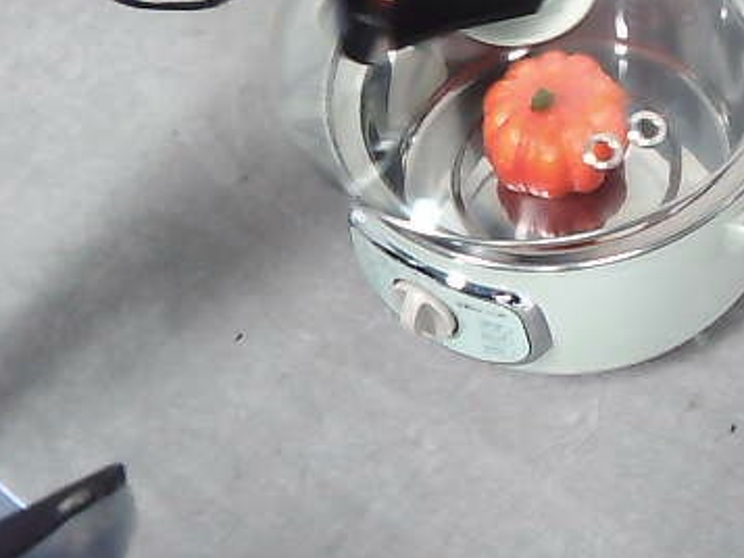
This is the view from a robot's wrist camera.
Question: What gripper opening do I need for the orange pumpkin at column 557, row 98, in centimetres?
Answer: 7.4

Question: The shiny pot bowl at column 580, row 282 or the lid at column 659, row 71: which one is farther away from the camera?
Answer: lid

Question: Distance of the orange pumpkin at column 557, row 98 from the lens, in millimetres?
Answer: 478

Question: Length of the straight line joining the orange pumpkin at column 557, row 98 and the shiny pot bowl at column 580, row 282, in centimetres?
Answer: 11.1

